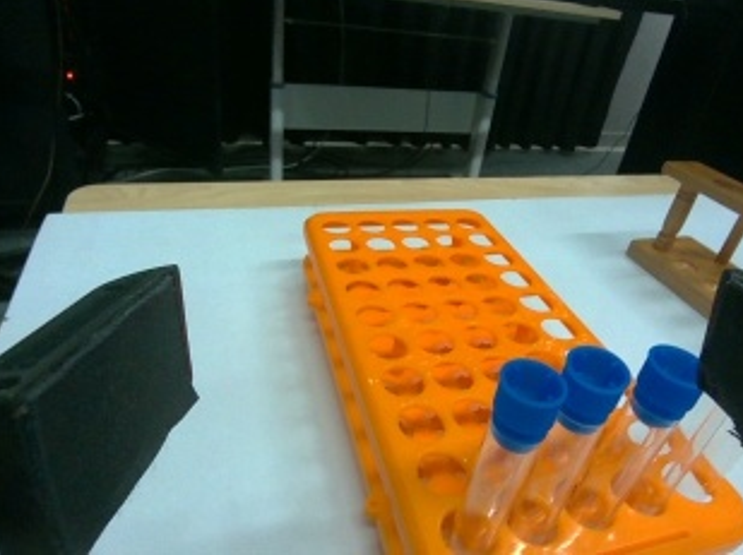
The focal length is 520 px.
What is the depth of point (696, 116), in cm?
141.2
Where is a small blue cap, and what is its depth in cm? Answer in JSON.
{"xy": [669, 392], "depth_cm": 13.6}
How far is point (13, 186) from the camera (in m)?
1.261
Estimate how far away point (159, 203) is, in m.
0.457
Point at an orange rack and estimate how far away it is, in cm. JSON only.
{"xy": [434, 306], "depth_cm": 26.5}
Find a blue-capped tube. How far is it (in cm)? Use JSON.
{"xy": [530, 385], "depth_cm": 13.0}
